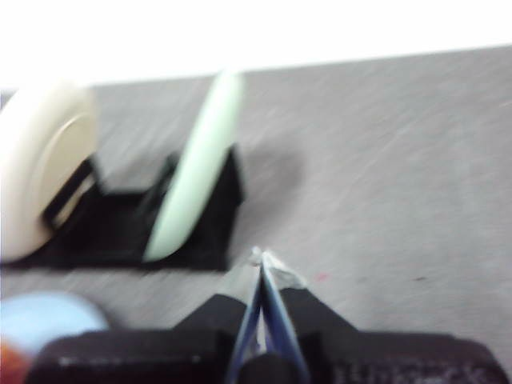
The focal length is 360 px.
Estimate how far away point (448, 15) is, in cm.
66.5
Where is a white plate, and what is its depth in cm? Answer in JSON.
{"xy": [40, 168], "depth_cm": 32.1}
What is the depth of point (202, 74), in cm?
76.8
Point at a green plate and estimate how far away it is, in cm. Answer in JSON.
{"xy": [196, 168], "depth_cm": 26.3}
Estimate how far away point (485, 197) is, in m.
0.40
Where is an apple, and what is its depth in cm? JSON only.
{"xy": [9, 362], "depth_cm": 25.0}
